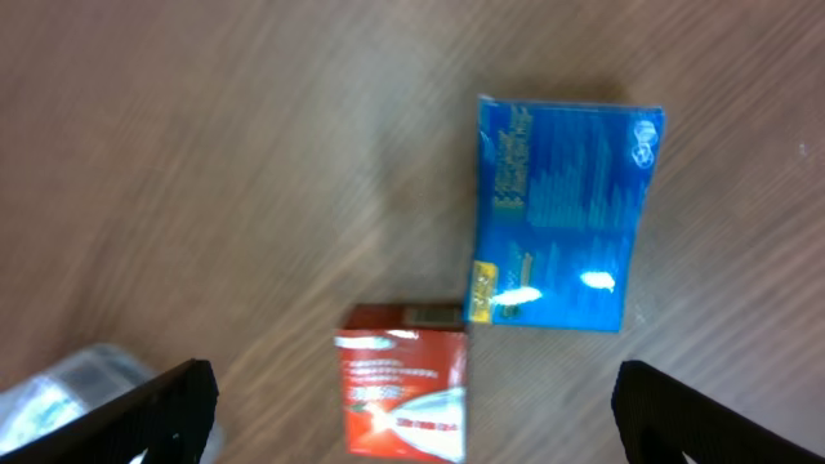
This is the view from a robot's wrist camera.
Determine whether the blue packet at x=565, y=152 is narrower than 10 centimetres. yes
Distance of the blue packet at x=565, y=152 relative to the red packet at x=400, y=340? about 12.8 centimetres
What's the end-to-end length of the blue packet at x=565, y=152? about 11.0 centimetres
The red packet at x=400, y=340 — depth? about 22.8 centimetres
